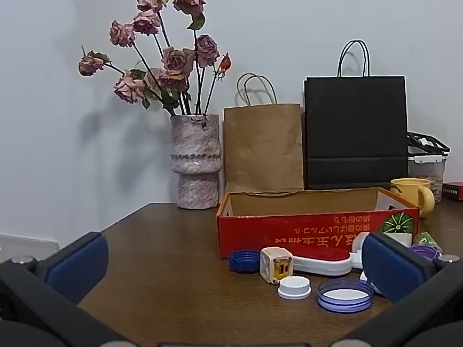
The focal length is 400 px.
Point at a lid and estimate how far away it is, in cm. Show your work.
Location: (296, 285)
Opposite edges: (277, 287), (311, 287)
Span in pixels = 311 - 277 = 34 px
Physical span ≈ 4.1 cm
Depth = focal length · physical span / span in pixels = 400 · 4.1 / 34 = 48.2 cm
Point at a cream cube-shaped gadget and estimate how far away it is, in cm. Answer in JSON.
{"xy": [275, 259], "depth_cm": 49.8}
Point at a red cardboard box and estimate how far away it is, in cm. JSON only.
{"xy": [311, 218], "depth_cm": 59.7}
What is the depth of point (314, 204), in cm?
82.3
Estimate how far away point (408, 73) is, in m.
1.03
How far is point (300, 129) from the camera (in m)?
1.00
